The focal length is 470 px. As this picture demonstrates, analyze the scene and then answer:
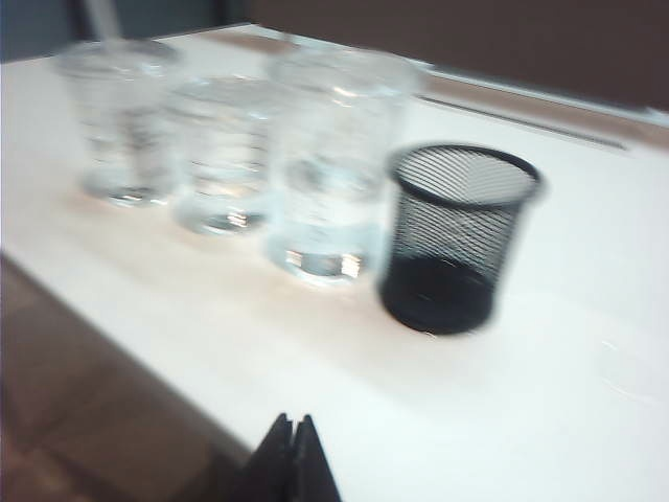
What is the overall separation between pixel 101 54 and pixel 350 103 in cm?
22.5

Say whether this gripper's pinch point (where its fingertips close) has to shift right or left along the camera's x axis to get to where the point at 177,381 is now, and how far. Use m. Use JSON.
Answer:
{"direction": "left", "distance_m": 0.083}

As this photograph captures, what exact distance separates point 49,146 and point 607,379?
1.843ft

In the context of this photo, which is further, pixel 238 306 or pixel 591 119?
pixel 591 119

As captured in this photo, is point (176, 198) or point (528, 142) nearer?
point (176, 198)

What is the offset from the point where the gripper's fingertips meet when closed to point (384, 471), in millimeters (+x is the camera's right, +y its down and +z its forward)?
(30, 69, 132)

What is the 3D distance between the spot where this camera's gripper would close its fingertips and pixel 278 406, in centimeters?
16.8

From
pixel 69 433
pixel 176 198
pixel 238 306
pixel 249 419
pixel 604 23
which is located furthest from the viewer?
pixel 69 433

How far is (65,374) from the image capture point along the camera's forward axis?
120.4cm

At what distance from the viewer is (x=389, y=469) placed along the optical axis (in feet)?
0.75

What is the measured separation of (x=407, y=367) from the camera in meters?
0.28

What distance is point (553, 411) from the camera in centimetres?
26.0

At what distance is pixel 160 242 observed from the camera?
380 mm

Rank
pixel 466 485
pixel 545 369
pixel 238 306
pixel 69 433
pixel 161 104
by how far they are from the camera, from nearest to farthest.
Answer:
pixel 466 485, pixel 545 369, pixel 238 306, pixel 161 104, pixel 69 433

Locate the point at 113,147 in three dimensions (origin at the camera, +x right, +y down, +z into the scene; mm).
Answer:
(-186, -83, 391)

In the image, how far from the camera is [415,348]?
29.5cm

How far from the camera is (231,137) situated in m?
0.33

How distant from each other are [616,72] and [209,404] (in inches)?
28.37

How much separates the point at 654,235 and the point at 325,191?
31.8 cm

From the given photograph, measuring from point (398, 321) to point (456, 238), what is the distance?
2.97 inches

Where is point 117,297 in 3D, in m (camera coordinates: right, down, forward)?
(-0.151, 0.032, 0.323)

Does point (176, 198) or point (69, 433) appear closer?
point (176, 198)

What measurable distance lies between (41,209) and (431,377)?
0.35m

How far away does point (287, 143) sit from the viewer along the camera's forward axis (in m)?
0.30

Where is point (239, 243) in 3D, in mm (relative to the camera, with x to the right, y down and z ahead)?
(-81, -5, 383)

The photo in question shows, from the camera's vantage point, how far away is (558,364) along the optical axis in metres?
0.29

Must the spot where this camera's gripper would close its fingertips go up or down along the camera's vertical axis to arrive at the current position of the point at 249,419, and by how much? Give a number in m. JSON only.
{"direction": "down", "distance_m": 0.052}
